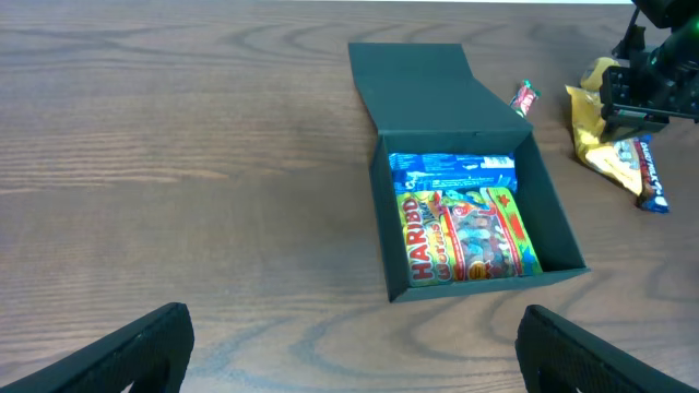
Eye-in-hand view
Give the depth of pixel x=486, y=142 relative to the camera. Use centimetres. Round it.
Close to 46 centimetres.
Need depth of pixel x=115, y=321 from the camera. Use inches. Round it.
Its depth is about 14 inches.
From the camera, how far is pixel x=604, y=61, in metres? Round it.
Maybe 0.56 metres.
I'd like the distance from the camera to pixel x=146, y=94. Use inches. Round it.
Estimated at 19 inches.
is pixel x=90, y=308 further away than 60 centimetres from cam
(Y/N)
N
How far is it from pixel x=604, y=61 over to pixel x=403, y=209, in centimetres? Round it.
Roughly 43 centimetres.
